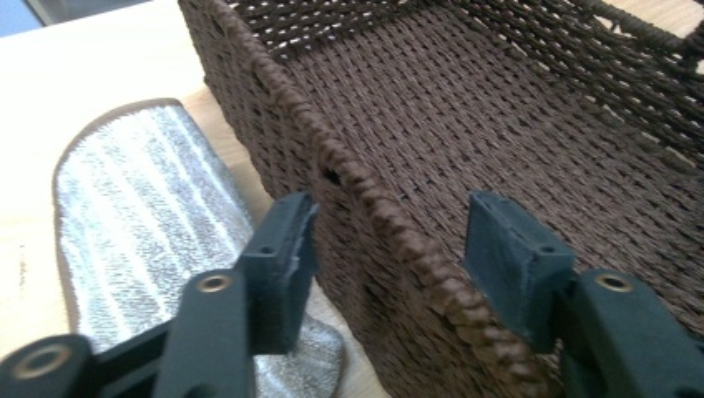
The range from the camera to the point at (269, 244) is 3 in.
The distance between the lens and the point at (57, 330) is 7 in.
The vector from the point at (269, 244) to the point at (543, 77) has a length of 12 in.
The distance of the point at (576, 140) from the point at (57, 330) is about 14 in.
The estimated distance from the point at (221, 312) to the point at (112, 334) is 4 in.
